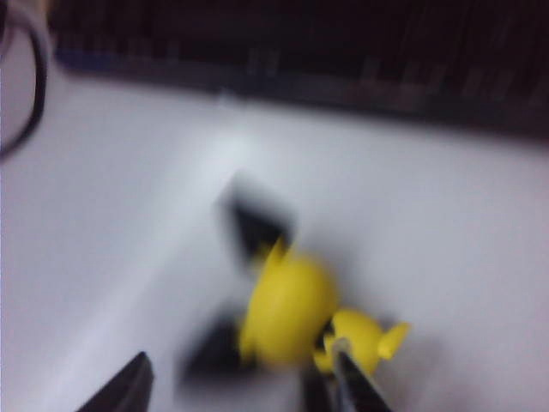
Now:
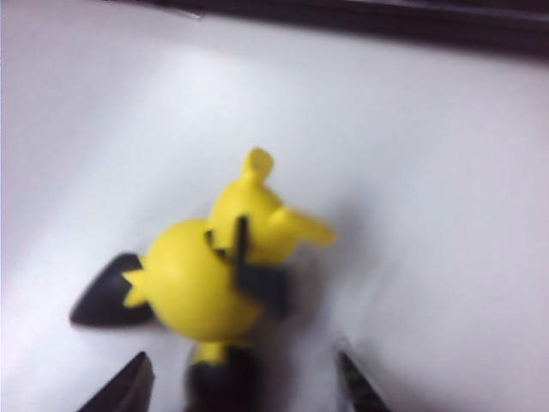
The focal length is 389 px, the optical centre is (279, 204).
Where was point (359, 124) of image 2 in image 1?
[371, 192]
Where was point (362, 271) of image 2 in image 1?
[381, 310]
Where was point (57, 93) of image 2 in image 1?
[120, 168]
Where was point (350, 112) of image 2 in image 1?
[363, 183]
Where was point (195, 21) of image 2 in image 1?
[238, 113]
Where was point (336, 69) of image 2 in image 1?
[350, 151]
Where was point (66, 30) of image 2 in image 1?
[126, 117]
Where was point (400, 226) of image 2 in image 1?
[409, 273]
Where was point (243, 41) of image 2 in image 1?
[273, 128]
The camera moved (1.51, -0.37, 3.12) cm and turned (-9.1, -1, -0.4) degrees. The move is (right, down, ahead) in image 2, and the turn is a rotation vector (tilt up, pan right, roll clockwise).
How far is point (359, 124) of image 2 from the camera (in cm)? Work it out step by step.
In image 1: (371, 192)
Lens distortion: small
With the camera's turn undone = (371, 192) rotated by (9.1, 1, 0.4) degrees = (380, 130)
Parallax in x = 380 - 359 = 21 px
Pixels from centre = 380 - 279 = 101 px
Depth = (focal length * move right - pixels from centre * move ahead) / parallax = (389 * 1.51 - 101 * 3.12) / 21 = (587.39 - 315.12) / 21 = 272.27 / 21 = 13.0 cm
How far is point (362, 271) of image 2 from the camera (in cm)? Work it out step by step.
In image 1: (381, 310)
Lens distortion: small
With the camera's turn undone = (381, 310) rotated by (9.1, 1, 0.4) degrees = (385, 247)
Parallax in y = 247 - 271 = -24 px
Pixels from centre = 247 - 204 = 43 px
Depth = (focal length * move down - pixels from centre * move ahead) / parallax = (389 * (-0.37) - 43 * 3.12) / (-24) = (-143.93 - 134.16) / (-24) = -278.09 / (-24) = 11.6 cm
